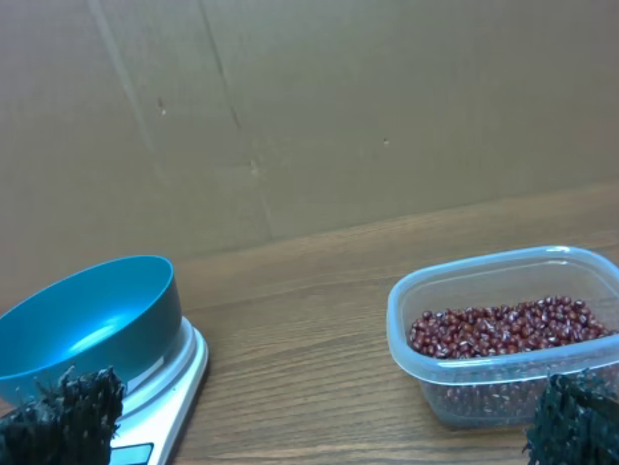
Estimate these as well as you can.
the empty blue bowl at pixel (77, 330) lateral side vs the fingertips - left
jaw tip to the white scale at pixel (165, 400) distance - 30.9 cm
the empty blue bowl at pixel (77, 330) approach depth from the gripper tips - 27.5 cm
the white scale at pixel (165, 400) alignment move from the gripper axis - left 13.9 cm, then down 19.7 cm
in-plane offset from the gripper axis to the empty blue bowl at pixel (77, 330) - left 25.4 cm, then down 18.9 cm
